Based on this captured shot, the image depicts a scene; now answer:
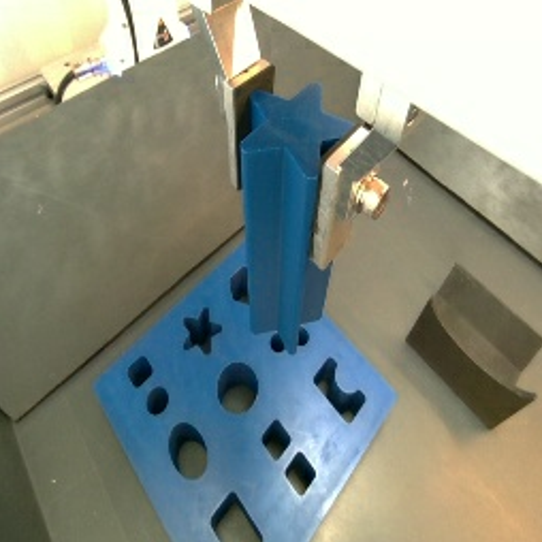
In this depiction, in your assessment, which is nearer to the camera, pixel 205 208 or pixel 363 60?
pixel 363 60

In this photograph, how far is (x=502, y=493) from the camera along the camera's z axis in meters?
0.360

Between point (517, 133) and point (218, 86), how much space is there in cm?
10.1

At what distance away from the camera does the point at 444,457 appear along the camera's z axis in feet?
1.226

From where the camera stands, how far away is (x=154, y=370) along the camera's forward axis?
1.159 feet

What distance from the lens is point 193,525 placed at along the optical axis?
0.290m

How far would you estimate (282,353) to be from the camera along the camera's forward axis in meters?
0.369

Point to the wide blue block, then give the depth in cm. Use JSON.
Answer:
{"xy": [156, 417], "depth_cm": 33.1}

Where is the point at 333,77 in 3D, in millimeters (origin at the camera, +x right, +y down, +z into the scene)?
(106, -243, 562)

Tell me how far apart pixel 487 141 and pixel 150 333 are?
36.0 centimetres

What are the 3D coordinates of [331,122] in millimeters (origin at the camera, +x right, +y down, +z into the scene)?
(22, -41, 124)

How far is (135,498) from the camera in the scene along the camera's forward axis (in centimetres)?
34.0

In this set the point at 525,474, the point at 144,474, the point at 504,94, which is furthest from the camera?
the point at 525,474

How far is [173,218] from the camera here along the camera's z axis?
0.452 metres

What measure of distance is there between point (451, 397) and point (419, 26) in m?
0.414

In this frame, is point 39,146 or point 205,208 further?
point 205,208

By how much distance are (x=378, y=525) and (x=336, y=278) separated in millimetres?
236

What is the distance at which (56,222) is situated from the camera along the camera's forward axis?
1.228ft
